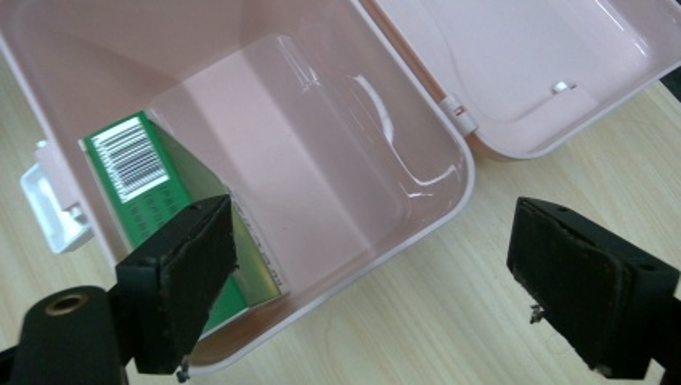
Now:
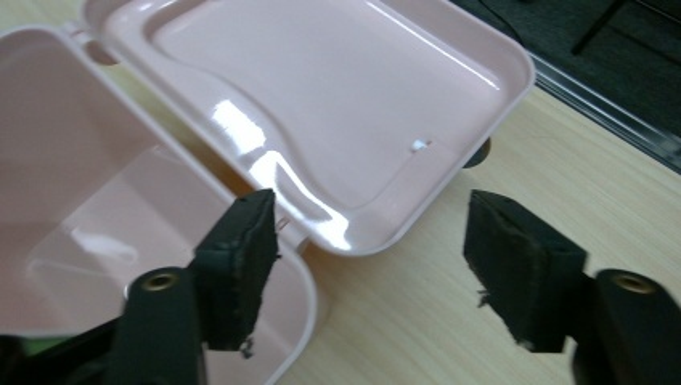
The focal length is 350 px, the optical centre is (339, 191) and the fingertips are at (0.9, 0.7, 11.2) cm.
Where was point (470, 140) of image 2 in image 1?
[611, 94]
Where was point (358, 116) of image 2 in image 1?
[511, 47]
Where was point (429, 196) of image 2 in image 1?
[569, 132]
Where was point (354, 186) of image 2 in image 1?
[497, 105]
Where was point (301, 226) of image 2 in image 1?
[473, 118]
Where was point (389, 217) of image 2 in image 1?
[527, 137]
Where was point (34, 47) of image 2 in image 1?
out of view
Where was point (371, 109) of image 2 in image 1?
[523, 44]
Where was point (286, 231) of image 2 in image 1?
[463, 118]
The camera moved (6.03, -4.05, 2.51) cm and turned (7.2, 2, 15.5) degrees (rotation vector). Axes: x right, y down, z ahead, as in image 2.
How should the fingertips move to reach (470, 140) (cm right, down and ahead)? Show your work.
Same point in image 1: (611, 94)
Lens distortion: small
With the camera's turn undone = (611, 94) rotated by (-7.2, -2, -15.5) degrees = (555, 79)
Disparity in x = 555 − 470 = 85 px
Pixels from centre = 555 − 339 = 216 px
Depth = (focal length × move right − pixels from centre × move ahead) ÷ disparity = (350 × 6.03 − 216 × 2.51) ÷ 85 = (2110.5 − 542.16) ÷ 85 = 1568.34 ÷ 85 = 18.5 cm
Right of the camera = (x − centre x) × depth ÷ focal length = (470 − 339) × 18.5 ÷ 350 = 6.9 cm
Down from the camera = (y − centre y) × depth ÷ focal length = (140 − 191) × 18.5 ÷ 350 = -2.7 cm
Offset = (right, down, depth) − fingertips = (6.9, -2.7, 18.5) − (0.9, 0.7, 11.2) = (6.0, -3.4, 7.3) cm
Between the fingers? no
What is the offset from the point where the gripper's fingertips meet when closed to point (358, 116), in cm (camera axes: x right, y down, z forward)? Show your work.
Same point in image 1: (511, 47)
Lens distortion: small
With the camera's turn undone = (511, 47) rotated by (-7.2, -2, -15.5) degrees = (452, 61)
Disparity in x = 452 − 358 = 94 px
Pixels from centre = 452 − 339 = 113 px
Depth = (focal length × move right − pixels from centre × move ahead) ÷ disparity = (350 × 6.03 − 113 × 2.51) ÷ 94 = (2110.5 − 283.63) ÷ 94 = 1826.87 ÷ 94 = 19.4 cm
Right of the camera = (x − centre x) × depth ÷ focal length = (358 − 339) × 19.4 ÷ 350 = 1.1 cm
Down from the camera = (y − centre y) × depth ÷ focal length = (116 − 191) × 19.4 ÷ 350 = -4.2 cm
Offset = (right, down, depth) − fingertips = (1.1, -4.2, 19.4) − (0.9, 0.7, 11.2) = (0.2, -4.9, 8.2) cm
Between the fingers? no
